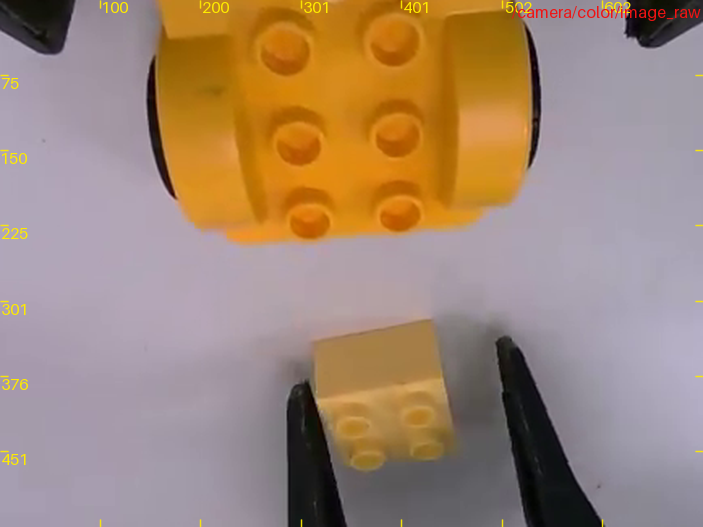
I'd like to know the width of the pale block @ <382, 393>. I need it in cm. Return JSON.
{"estimate_cm": 3.1}

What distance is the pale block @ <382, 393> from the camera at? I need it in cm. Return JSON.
{"estimate_cm": 15.5}

